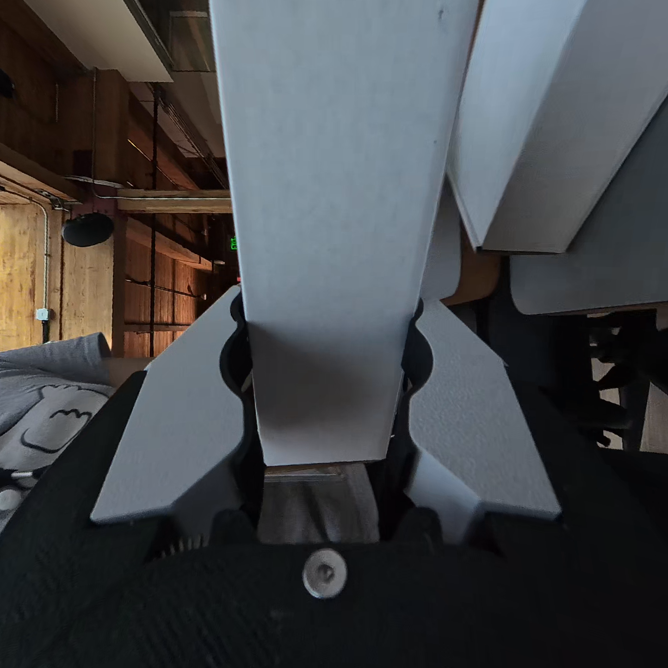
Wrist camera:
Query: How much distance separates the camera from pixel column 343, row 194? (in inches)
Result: 3.5 inches
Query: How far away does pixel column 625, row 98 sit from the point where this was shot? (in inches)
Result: 6.0 inches
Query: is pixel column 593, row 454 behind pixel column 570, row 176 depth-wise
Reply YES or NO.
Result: NO
